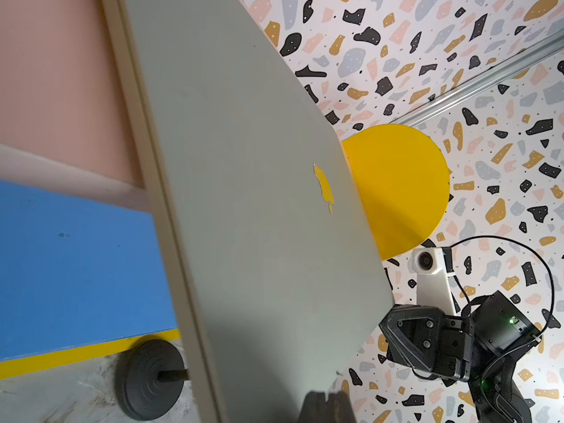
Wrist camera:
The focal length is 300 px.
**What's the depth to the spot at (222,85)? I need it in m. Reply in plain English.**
I'd say 0.134m.

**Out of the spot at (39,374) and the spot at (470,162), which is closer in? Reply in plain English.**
That's the spot at (39,374).

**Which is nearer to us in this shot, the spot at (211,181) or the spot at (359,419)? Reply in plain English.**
Pretty sure it's the spot at (211,181).

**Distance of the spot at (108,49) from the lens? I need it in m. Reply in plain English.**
Roughly 0.098m from the viewpoint.

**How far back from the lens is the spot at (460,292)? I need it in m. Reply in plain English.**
0.675m, roughly.

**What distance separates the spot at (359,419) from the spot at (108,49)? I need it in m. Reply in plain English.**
roughly 0.894m

